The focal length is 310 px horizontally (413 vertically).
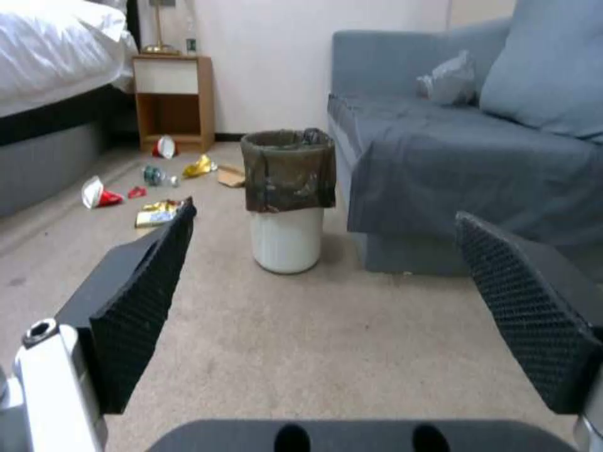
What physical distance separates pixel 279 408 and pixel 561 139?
33.00 inches

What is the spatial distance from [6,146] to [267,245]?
0.970 metres

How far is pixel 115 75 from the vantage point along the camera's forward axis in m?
1.515

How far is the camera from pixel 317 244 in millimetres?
840

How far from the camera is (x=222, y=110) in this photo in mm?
2046

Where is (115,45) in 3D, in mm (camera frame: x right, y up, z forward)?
(-905, 651, 1459)

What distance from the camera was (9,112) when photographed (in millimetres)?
1009

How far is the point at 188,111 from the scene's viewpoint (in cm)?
199.5

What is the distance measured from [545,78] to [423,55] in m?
1.042

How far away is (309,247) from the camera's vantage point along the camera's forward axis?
819 millimetres

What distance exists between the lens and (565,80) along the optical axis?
32.36 inches

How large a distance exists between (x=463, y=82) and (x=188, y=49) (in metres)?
1.516

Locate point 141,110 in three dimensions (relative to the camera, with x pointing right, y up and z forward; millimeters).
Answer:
(-935, 496, 1753)

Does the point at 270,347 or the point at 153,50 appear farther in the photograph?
the point at 153,50

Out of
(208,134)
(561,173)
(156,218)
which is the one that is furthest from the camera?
(208,134)

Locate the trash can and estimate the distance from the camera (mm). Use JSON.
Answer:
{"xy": [287, 198], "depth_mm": 740}

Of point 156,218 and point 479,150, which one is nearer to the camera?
point 479,150

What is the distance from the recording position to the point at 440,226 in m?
0.742
